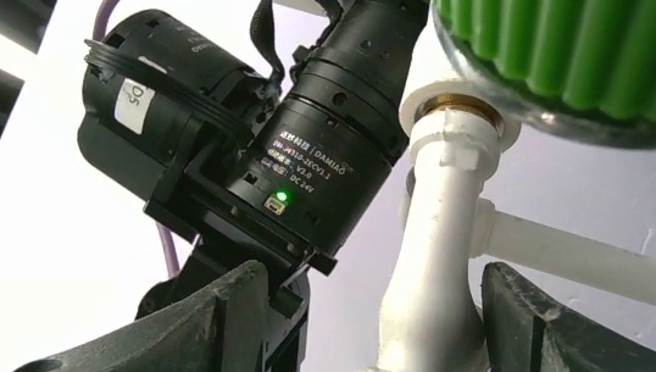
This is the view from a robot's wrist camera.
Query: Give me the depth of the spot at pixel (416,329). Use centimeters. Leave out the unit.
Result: 11.9
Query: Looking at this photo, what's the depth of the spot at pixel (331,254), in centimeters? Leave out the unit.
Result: 21.8
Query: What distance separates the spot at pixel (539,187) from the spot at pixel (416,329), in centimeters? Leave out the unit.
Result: 52.5
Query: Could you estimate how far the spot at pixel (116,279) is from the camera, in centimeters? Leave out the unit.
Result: 68.8
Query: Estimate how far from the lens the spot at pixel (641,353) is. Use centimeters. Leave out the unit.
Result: 7.5
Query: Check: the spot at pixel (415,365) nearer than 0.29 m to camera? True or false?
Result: True
